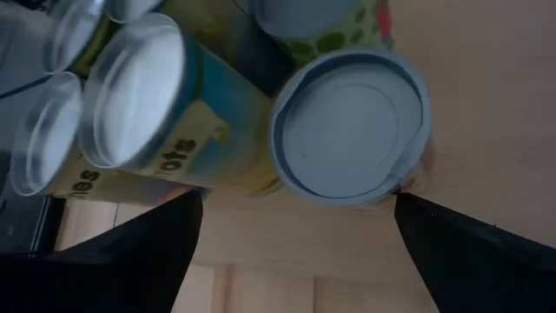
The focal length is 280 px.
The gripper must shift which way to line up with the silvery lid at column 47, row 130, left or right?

left

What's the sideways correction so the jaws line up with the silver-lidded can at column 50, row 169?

4.7 inches left

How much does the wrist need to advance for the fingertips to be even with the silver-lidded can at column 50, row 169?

1.1 inches

